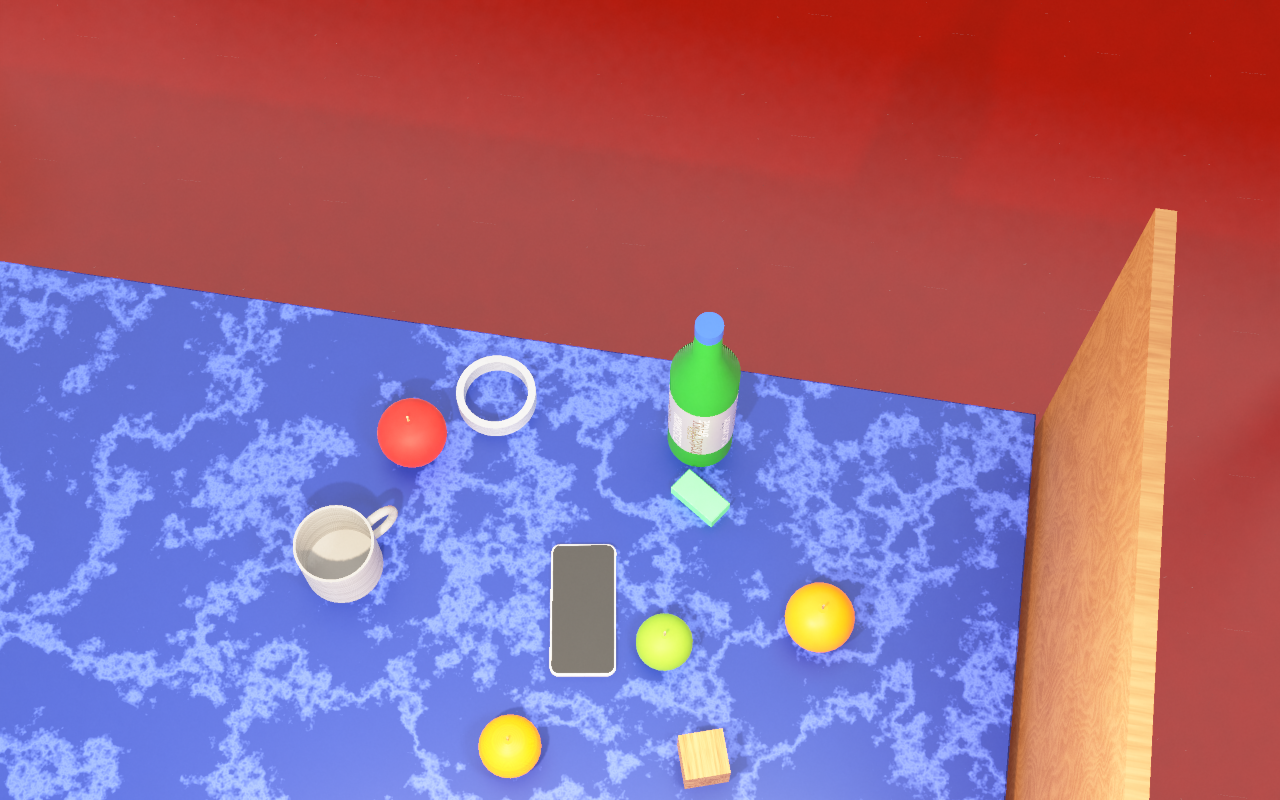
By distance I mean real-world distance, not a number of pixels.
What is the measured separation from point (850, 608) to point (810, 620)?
0.163ft

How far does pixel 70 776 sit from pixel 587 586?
59.6 cm

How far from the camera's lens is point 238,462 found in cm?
205.4

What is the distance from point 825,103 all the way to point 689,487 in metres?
1.32

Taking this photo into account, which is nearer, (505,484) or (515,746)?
(515,746)

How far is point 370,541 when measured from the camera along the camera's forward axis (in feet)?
6.60

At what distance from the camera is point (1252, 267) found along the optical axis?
3.02m

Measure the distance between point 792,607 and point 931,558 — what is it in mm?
190

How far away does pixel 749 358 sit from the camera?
2953 mm

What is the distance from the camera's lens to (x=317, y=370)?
2.10 m

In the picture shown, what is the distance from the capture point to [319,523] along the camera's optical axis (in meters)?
1.98

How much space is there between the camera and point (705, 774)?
1863 mm

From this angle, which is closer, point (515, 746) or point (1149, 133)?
point (515, 746)

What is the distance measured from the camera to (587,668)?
6.394 ft

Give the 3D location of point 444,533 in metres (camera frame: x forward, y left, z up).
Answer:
(2.020, 0.224, -0.153)

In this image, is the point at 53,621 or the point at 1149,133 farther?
the point at 1149,133

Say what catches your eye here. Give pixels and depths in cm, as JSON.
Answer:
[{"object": "bottle", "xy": [703, 395], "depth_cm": 187.3}, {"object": "block", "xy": [700, 498], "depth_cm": 201.6}]

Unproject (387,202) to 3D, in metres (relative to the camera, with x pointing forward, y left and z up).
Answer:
(3.071, 0.440, 0.344)
